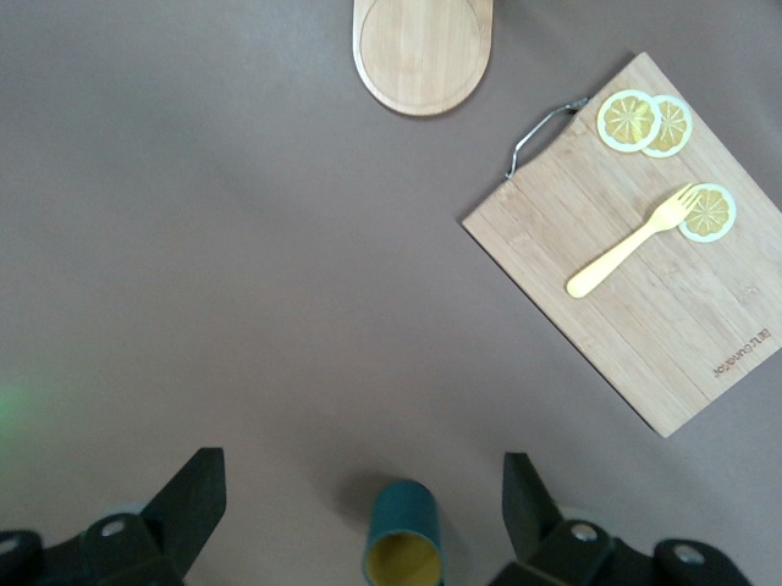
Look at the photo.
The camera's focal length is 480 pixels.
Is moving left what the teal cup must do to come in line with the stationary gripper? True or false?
True

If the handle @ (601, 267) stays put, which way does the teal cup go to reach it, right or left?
Right

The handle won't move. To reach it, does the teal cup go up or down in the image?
Up

